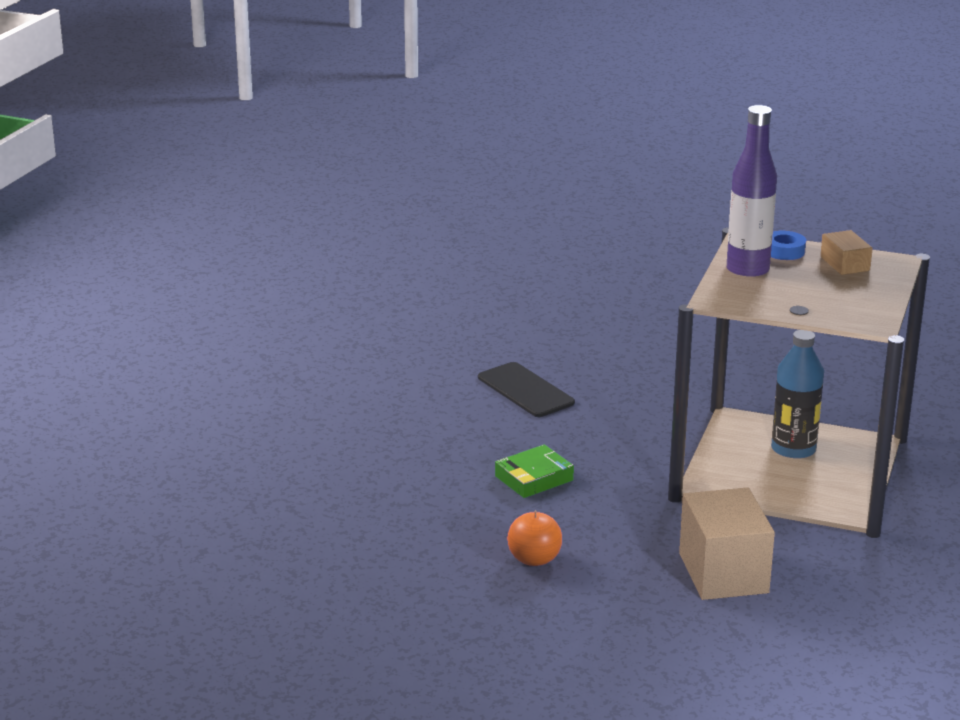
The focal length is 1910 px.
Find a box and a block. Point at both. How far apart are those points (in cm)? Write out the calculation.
Box: at (534, 471), depth ≈ 268.0 cm
Block: at (846, 252), depth ≈ 260.2 cm
Offset across the image ≈ 52.1 cm
Depth offset = 268.0 − 260.2 = 7.8 cm
Distance = √(offset across the image² + depth offset²) = √(52.1² + 7.8²) = 52.7 cm
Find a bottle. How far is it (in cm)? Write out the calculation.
Position in the image: (798, 399)
Opposite edges: (776, 392), (821, 396)
Span in the image = √((821 − 776)² + (396 − 392)²) = 45 px
Physical span ≈ 6.3 cm
Depth = focal length × physical span ÷ span in the image = 1910 × 6.3 ÷ 45 = 267.4 cm
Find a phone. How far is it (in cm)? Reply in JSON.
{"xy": [526, 389], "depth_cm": 292.8}
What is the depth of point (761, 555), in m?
2.43
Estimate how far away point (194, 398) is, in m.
2.92
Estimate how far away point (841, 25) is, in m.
4.55
